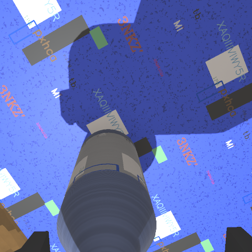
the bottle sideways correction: 0.6 inches left
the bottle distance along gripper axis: 1.4 inches
